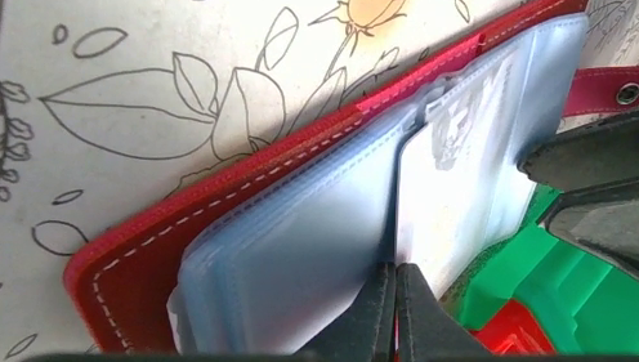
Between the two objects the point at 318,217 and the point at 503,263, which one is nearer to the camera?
the point at 318,217

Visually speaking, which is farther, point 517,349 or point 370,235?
point 517,349

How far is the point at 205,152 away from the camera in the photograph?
93mm

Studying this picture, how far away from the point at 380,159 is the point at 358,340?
41 millimetres

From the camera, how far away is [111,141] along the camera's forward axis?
81 millimetres

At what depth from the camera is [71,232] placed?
0.275 feet

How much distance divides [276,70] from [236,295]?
0.127ft

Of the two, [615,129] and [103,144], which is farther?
[615,129]

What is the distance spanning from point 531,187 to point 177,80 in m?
0.166

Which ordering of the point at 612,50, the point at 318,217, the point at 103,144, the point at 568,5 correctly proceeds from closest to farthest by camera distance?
1. the point at 103,144
2. the point at 318,217
3. the point at 568,5
4. the point at 612,50

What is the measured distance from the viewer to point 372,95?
0.114 metres

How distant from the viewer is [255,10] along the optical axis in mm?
86

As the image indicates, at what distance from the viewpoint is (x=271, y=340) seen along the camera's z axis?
0.112 metres

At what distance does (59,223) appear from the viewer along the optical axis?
0.082 meters

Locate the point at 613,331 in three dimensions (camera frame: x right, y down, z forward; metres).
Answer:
(0.183, 0.094, 0.318)

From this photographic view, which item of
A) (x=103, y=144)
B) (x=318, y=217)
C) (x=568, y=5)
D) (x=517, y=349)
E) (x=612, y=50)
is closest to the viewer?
(x=103, y=144)

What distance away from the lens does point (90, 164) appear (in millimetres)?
80

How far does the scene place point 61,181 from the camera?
7.9 centimetres

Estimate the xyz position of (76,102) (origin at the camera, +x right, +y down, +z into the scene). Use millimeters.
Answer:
(-30, -10, 74)

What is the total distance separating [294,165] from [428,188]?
47 mm

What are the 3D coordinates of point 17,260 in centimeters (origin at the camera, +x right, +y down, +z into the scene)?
(-4.0, 1.1, 8.0)
